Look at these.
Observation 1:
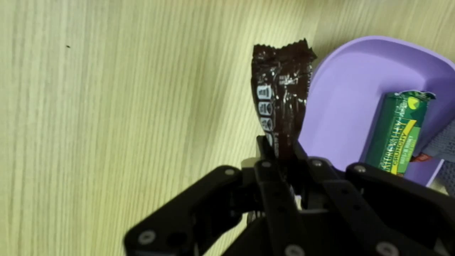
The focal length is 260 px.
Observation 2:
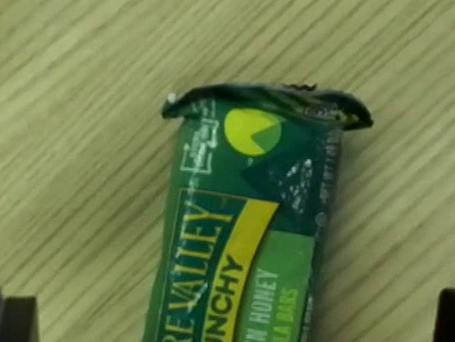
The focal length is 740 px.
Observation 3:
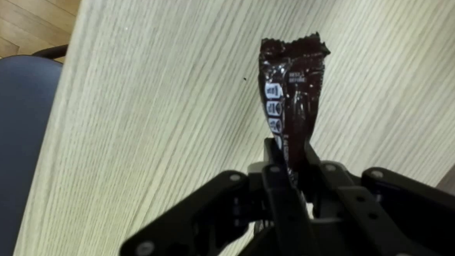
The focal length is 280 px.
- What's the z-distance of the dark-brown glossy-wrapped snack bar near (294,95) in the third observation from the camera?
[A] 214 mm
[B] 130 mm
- B
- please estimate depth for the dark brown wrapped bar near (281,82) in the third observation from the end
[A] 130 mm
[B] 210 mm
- A
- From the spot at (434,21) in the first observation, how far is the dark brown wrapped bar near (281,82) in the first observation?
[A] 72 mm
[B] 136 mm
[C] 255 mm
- C
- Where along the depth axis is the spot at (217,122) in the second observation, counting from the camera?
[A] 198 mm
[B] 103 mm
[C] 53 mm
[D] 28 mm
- A
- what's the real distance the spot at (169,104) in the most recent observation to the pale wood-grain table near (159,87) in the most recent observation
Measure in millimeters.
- 16 mm
